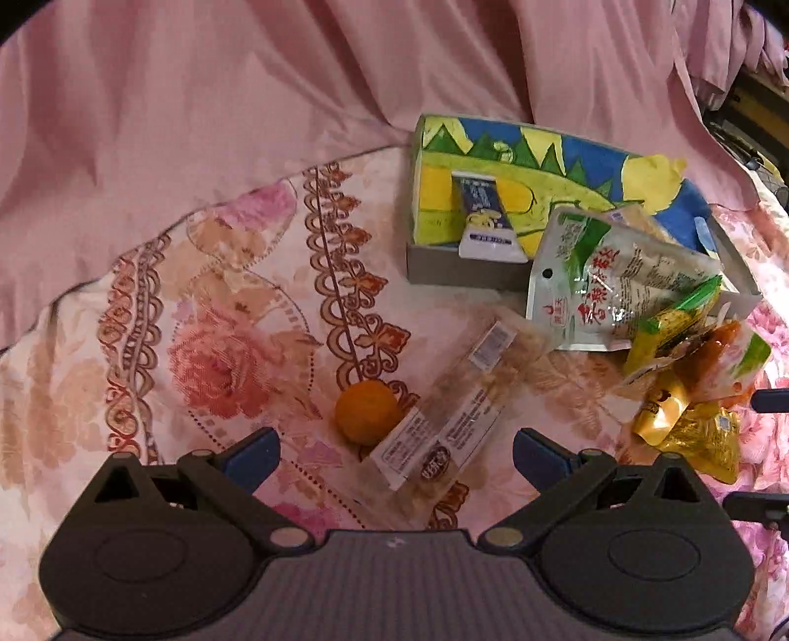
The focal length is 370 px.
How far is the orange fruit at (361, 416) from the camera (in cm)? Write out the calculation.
True span ~ 3.8 cm
Edges: (341, 435), (393, 388)
Apparent span = sqrt((393 - 341)**2 + (435 - 388)**2) = 70 px
Distance = focal length * true span / apparent span = 370 * 3.8 / 70 = 20.1 cm
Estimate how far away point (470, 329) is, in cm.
24.0
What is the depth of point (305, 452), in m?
0.183
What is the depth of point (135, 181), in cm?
30.0
